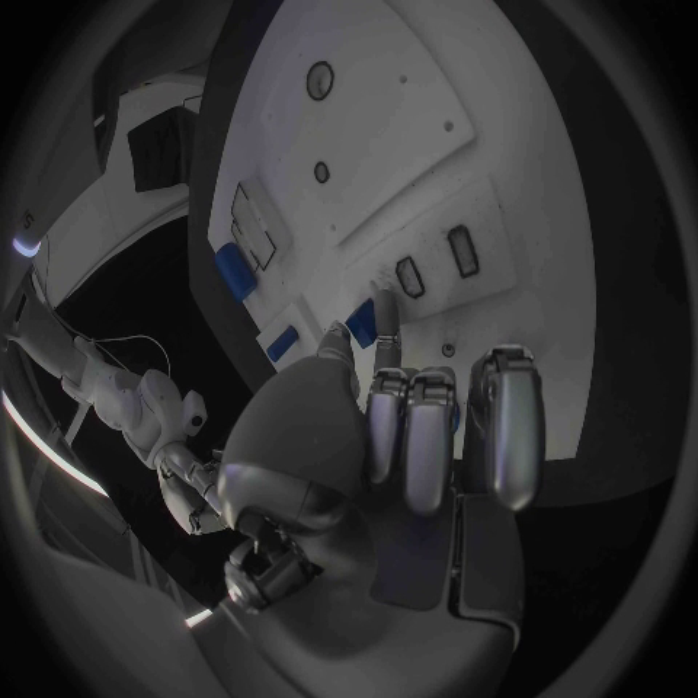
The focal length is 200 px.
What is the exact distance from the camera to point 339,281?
16.1 centimetres

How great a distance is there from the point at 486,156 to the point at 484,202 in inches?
0.81

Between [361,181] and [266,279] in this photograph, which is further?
[266,279]

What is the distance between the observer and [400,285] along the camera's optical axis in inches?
4.93

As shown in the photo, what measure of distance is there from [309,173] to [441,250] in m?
0.099

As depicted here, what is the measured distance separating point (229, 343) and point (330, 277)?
43.4 cm

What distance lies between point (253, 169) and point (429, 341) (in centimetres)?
20.2

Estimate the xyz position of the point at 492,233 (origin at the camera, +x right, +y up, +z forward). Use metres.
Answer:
(0.071, 0.048, 0.079)

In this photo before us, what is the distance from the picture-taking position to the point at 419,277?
0.115 metres

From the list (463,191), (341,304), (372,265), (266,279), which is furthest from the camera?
(266,279)

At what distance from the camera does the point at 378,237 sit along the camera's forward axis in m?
0.124

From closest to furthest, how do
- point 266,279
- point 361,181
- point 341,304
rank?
point 361,181 → point 341,304 → point 266,279

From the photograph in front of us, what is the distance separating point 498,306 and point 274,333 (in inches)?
9.52

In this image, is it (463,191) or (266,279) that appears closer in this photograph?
(463,191)

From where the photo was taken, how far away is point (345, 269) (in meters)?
0.144

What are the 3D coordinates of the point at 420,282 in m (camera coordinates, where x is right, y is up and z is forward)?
(0.042, 0.034, 0.116)

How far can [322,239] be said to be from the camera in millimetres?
149

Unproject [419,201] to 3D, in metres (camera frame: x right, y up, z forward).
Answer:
(0.038, 0.069, 0.098)

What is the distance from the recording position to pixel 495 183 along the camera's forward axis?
0.231ft

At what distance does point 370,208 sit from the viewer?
0.357ft

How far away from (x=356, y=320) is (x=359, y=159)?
0.081 meters

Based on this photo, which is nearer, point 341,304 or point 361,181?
point 361,181

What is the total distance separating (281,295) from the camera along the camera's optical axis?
8.59 inches
